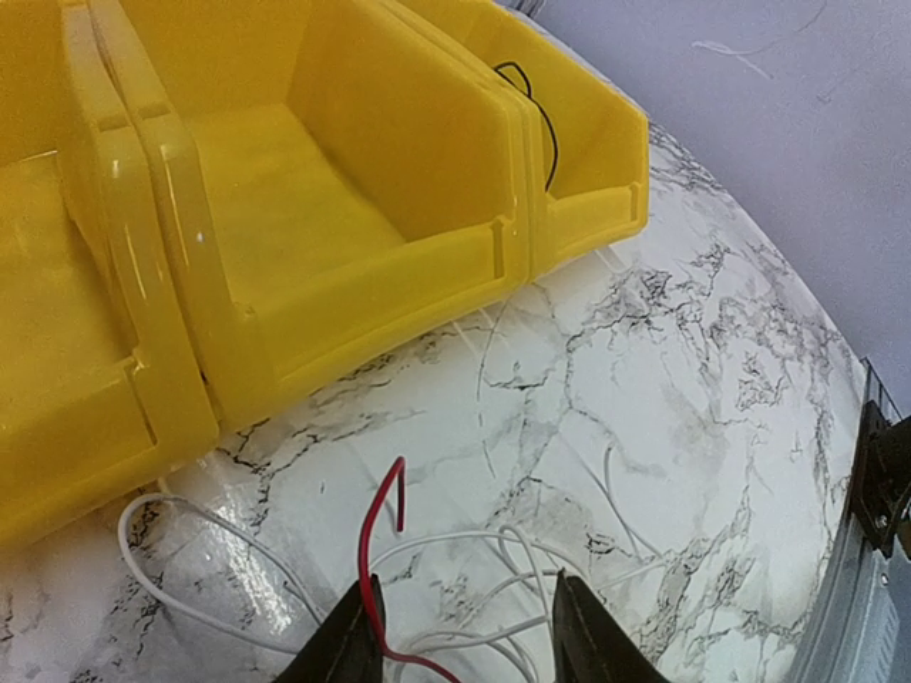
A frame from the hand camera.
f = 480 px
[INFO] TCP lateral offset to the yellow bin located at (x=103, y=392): 76 mm left
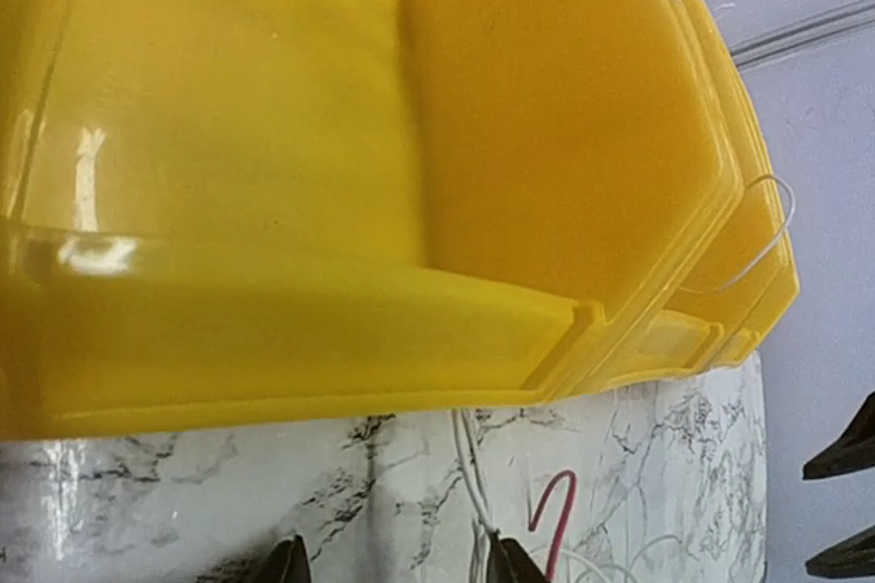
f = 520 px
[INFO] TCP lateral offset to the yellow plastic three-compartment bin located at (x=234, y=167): 34 mm left
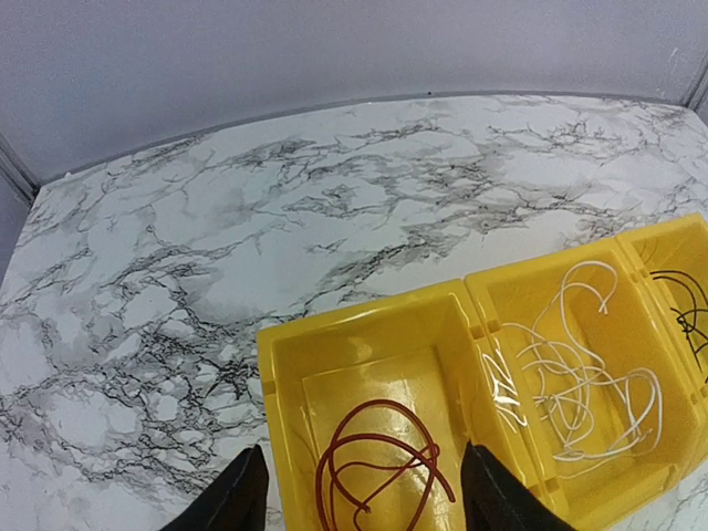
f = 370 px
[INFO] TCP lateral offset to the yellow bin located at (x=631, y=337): 175 mm right
